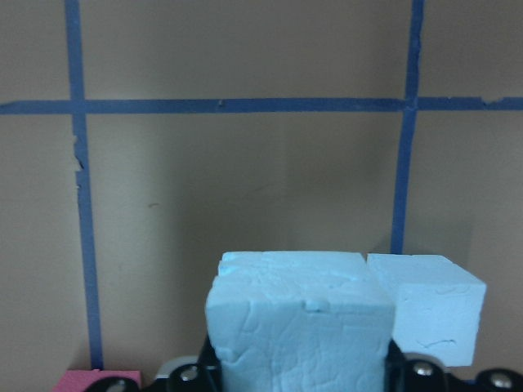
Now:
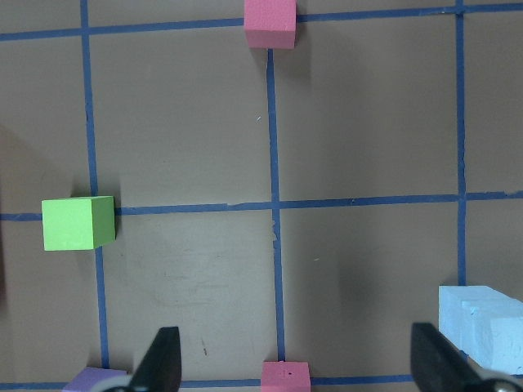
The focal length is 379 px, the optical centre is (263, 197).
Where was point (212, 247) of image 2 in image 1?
out of view
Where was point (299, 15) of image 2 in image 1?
out of view
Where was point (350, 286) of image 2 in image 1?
[215, 252]
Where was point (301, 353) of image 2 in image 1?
[132, 358]
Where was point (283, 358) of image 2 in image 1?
[99, 365]
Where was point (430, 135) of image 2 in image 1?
out of view
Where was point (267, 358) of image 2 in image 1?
[73, 365]
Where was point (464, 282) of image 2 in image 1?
[400, 248]
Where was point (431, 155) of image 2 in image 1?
[362, 23]
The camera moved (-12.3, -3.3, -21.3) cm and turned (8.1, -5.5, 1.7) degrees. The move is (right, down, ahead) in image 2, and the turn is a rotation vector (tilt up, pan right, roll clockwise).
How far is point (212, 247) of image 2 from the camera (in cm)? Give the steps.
In image 1: out of view, so can't triangulate
Depth ≈ 50.4 cm
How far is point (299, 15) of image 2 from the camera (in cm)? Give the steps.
In image 1: out of view, so can't triangulate
Depth ≈ 48.3 cm
